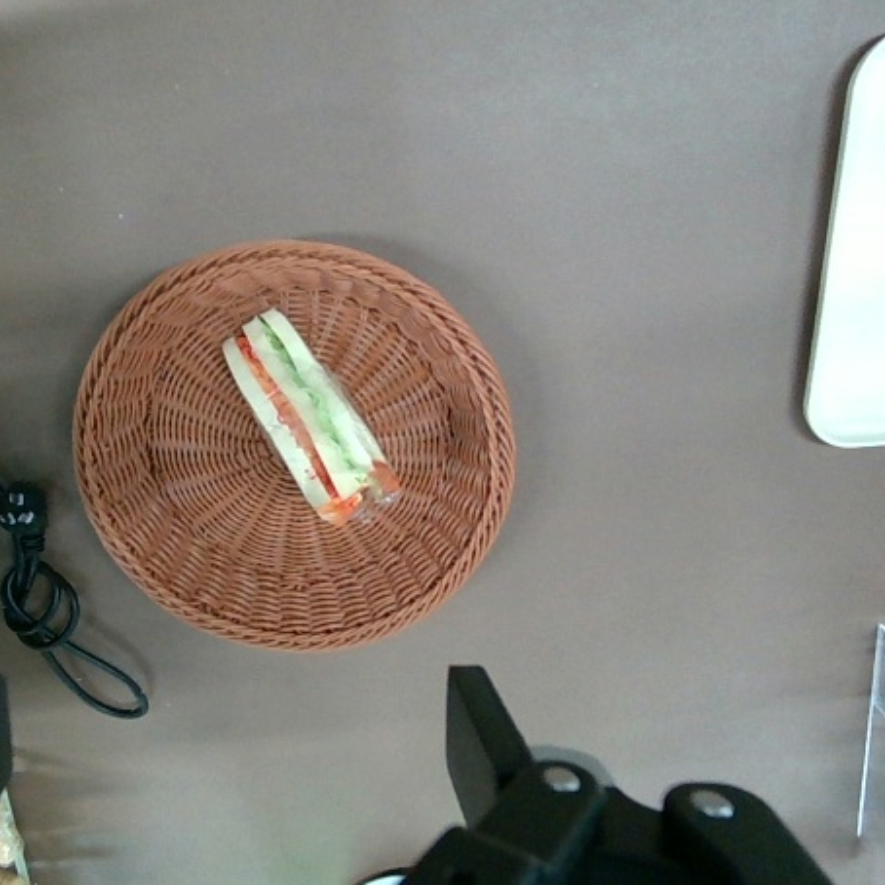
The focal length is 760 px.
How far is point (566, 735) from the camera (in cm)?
63.1
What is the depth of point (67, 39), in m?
0.467
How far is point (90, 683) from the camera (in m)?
0.634
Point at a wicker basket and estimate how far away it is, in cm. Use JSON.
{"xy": [195, 505], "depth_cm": 56.1}
